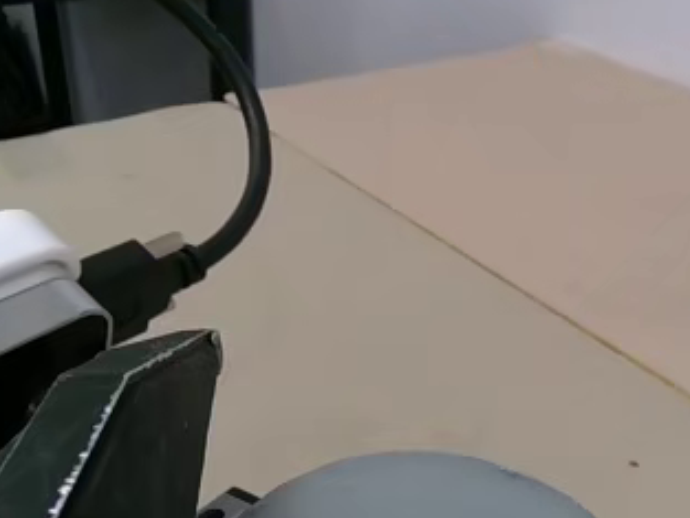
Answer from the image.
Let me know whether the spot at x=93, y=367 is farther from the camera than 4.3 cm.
Yes.

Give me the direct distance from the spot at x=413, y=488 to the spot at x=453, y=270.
Straight-line distance, the spot at x=413, y=488 to the spot at x=453, y=270: 38.1 cm.

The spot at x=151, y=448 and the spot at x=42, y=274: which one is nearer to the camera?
Of the spot at x=151, y=448 and the spot at x=42, y=274, the camera is closer to the spot at x=151, y=448.

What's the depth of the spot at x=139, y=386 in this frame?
Measured from the camera, the spot at x=139, y=386 is 7.8 cm away.

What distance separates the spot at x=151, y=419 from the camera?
The distance from the camera to the spot at x=151, y=419 is 7.9 cm.

